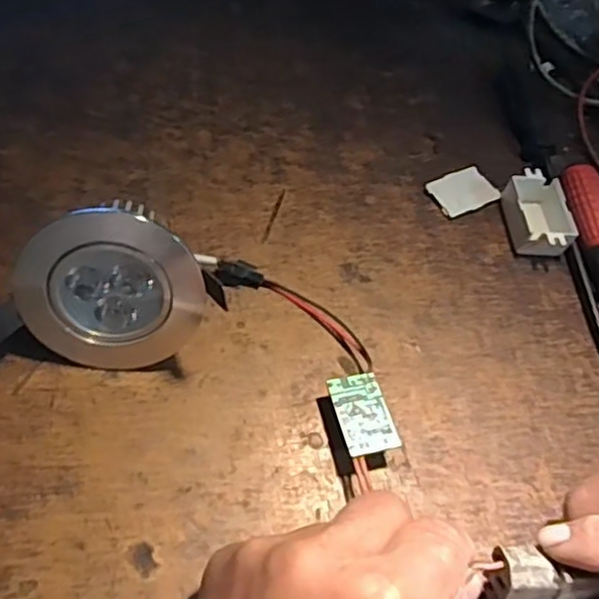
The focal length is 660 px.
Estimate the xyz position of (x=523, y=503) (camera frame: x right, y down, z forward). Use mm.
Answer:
(98, 88, 320)

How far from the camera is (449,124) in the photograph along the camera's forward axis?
431 mm

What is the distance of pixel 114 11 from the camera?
0.433 m

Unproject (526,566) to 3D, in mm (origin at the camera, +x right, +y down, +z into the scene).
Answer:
(84, 98, 274)

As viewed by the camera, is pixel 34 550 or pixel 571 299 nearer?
pixel 34 550

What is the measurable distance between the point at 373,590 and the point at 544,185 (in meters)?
0.270

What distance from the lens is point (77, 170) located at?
0.364m

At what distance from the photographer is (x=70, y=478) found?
0.945 feet

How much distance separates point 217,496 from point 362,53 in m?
0.316

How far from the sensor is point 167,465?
298 mm

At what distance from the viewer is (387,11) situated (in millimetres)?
488

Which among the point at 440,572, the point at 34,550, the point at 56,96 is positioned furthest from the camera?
the point at 56,96

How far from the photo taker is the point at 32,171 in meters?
0.358

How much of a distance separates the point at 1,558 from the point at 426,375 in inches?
8.08

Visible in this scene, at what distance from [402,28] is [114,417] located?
348 mm

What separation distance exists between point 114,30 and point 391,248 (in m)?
0.238

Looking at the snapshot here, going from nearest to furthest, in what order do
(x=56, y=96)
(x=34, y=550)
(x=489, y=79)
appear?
(x=34, y=550) → (x=56, y=96) → (x=489, y=79)

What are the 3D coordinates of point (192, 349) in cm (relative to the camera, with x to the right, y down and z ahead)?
(-5.3, 2.4, 32.6)

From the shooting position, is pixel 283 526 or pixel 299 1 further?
pixel 299 1

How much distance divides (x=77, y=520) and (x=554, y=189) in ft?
1.012

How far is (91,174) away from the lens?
1.198 feet

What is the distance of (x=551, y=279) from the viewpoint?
38.6 centimetres
